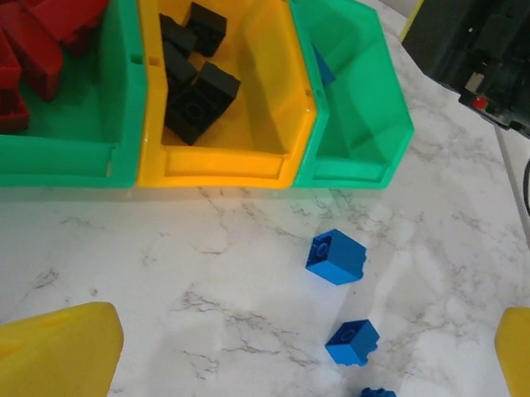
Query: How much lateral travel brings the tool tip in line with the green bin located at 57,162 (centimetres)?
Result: left: 13.9 cm
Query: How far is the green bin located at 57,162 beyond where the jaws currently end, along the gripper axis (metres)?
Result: approx. 0.119 m
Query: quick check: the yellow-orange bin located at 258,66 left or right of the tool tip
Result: left
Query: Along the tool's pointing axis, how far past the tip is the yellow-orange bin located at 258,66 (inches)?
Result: approx. 10.9 in
